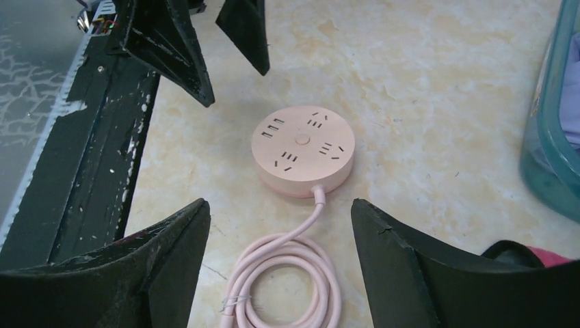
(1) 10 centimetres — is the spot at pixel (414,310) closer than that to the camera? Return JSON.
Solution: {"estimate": true}
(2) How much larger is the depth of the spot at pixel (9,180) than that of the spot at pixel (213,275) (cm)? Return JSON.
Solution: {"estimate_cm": 6}
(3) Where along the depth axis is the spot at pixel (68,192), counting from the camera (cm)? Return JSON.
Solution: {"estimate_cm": 33}
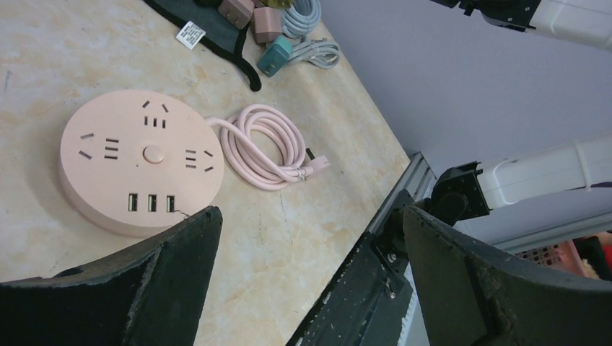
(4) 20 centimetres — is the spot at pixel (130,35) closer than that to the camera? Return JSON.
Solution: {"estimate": false}
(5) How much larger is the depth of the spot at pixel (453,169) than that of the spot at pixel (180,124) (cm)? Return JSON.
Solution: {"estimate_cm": 21}
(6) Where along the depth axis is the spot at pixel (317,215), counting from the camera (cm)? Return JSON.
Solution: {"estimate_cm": 39}
